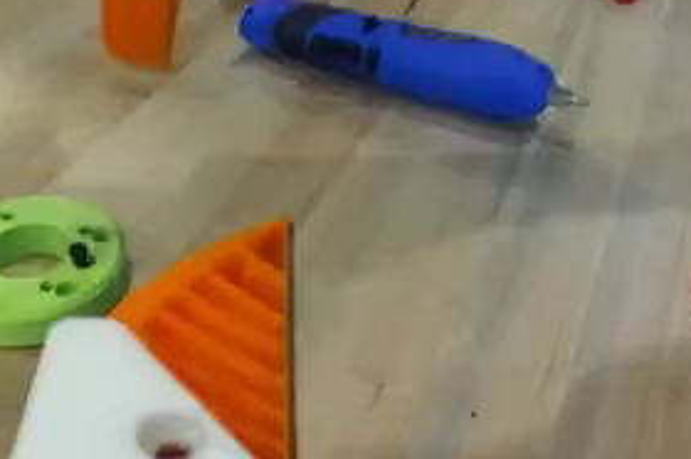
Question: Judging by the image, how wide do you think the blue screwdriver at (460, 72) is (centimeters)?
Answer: Looks like 4.3 centimeters.

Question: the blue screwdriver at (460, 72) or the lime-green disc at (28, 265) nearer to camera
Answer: It looks like the lime-green disc is nearer.

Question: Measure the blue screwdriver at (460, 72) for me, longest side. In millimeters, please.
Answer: Somewhere around 227 millimeters.

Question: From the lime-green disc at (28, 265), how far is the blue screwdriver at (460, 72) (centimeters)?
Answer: approx 27.0 centimeters

